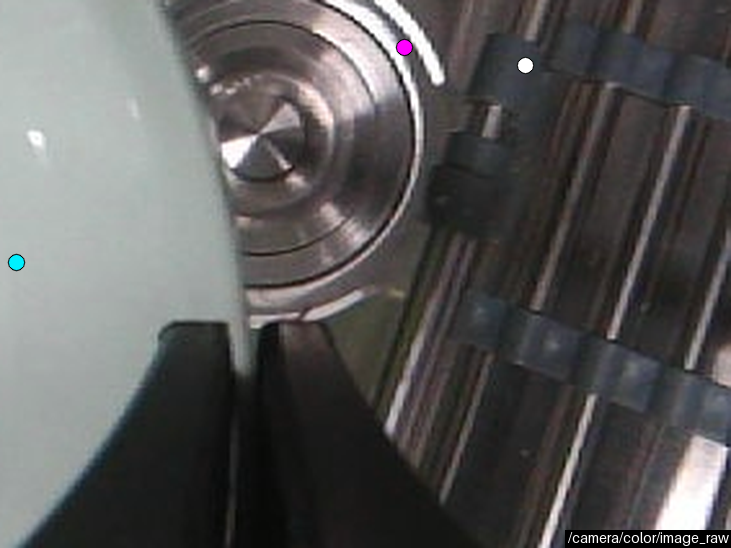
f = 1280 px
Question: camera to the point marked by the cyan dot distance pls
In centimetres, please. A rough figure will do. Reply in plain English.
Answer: The camera is 14 centimetres from the point marked by the cyan dot.

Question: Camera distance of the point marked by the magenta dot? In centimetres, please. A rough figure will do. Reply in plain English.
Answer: 46 centimetres, roughly.

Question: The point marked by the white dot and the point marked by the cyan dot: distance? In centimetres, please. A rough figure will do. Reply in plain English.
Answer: Just about 14 centimetres.

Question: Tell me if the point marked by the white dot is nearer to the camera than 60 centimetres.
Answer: yes

